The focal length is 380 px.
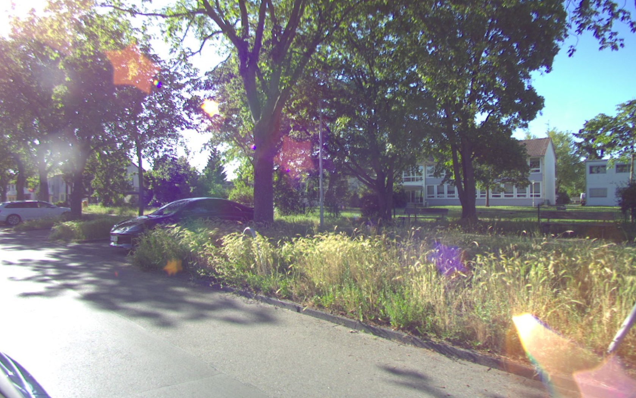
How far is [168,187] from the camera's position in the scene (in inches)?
1277

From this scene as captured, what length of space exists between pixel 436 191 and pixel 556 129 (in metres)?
29.3

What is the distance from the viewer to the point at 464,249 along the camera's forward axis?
204 inches

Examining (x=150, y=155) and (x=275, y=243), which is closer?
(x=275, y=243)

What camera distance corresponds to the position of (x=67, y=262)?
9499 mm

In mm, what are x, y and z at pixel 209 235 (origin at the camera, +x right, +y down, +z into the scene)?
(-2197, 704, 7687)

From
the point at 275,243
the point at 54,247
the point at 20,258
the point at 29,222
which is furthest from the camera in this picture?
the point at 29,222

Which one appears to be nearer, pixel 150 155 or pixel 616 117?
pixel 616 117

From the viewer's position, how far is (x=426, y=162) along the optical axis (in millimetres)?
21123

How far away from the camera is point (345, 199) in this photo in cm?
2119

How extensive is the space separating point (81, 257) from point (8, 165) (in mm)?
32646

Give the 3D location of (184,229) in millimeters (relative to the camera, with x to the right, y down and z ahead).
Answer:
(-2891, 639, 8233)

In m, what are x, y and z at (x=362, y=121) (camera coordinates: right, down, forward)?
(2.18, -3.70, 18.40)

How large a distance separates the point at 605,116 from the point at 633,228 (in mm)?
8012

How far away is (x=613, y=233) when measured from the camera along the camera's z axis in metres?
11.2

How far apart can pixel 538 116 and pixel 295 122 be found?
10.3 meters

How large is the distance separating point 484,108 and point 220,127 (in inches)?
538

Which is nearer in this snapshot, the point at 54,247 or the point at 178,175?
the point at 54,247

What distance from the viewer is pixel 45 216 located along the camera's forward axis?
2507 cm

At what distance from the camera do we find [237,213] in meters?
12.5

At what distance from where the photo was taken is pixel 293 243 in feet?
24.8

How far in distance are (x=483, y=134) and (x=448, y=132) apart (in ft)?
5.36

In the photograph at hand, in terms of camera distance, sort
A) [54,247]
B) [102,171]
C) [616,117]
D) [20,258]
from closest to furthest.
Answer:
[20,258]
[54,247]
[616,117]
[102,171]
